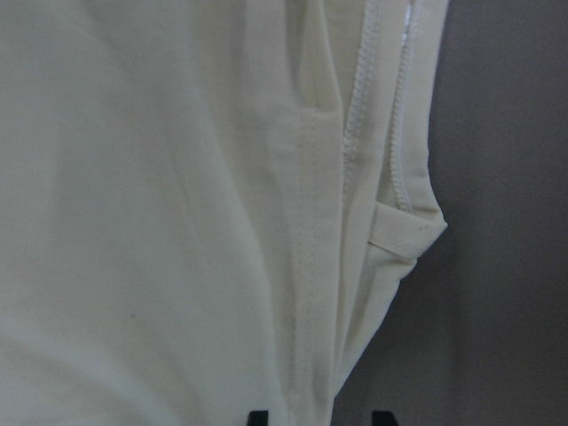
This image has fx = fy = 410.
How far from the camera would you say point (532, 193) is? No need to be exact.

That's 18 cm.

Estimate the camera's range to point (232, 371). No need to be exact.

That's 18 cm.

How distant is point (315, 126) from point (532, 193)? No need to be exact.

Close to 10 cm.

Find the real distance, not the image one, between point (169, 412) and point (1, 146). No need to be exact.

Approximately 13 cm.

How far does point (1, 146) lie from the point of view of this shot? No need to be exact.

Close to 17 cm.

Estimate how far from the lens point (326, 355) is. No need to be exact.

18 cm or so.

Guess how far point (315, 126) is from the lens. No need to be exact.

That's 18 cm.

